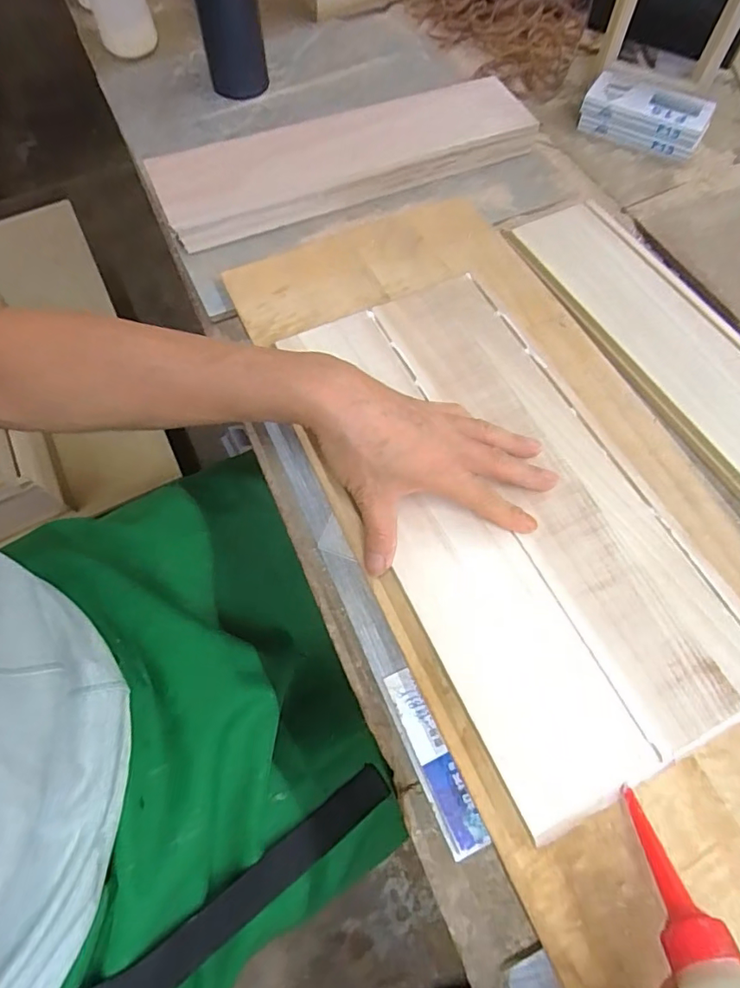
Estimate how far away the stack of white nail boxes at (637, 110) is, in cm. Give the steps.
Endpoints: (584, 96), (704, 134)
Real size ≈ 13.4 cm
Size in pixels = √((704 - 584)² + (134 - 96)²) = 126 px
Focal length ≈ 510 px
Depth = focal length · real size / size in pixels = 510 · 13.4 / 126 = 54.2 cm
